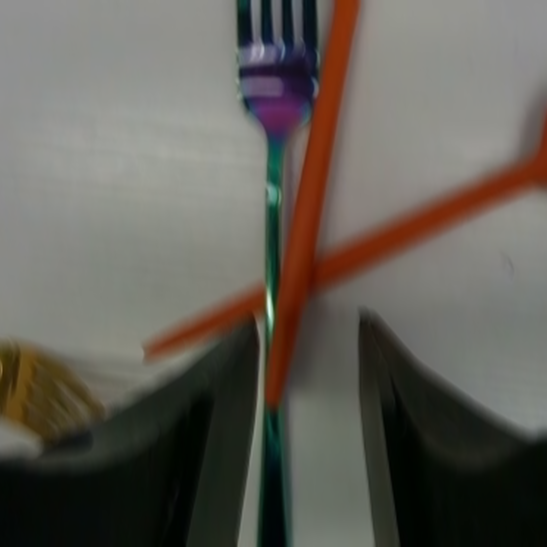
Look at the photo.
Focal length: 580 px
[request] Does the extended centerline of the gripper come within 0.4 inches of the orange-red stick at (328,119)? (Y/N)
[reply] N.
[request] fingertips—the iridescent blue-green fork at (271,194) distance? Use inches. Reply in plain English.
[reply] From the end effector fingertips to the iridescent blue-green fork at (271,194) it is 1.8 inches.
